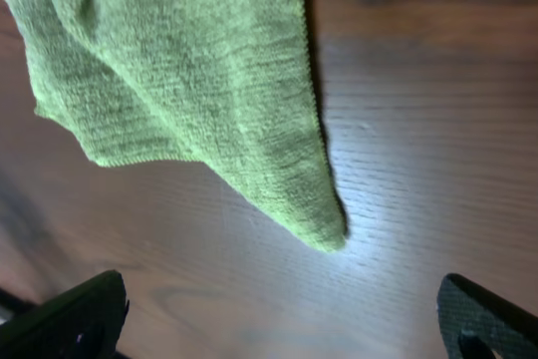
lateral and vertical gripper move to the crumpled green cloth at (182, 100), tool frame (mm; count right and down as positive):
(-47, -40)
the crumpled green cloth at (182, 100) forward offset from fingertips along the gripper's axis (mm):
87
